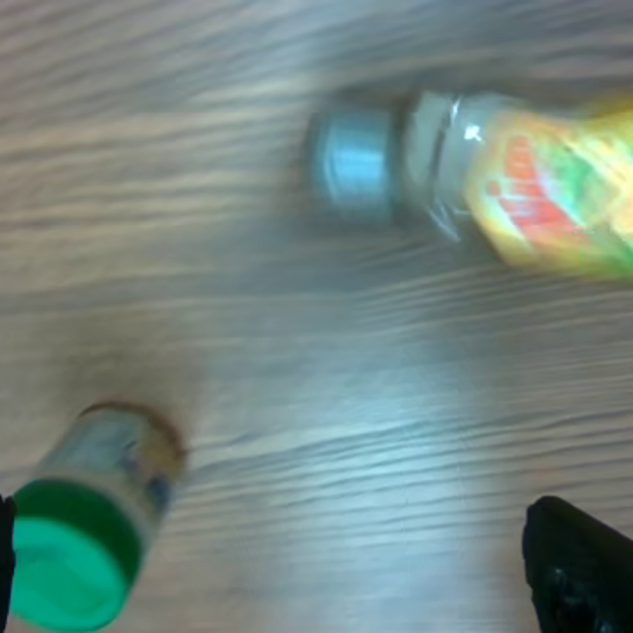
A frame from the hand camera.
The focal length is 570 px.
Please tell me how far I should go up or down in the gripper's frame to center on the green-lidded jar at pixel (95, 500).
0.096 meters down

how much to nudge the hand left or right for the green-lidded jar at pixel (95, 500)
0.078 meters to the left

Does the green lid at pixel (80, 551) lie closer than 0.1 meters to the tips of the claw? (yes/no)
No

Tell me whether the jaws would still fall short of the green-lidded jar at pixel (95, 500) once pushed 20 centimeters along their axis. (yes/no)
No

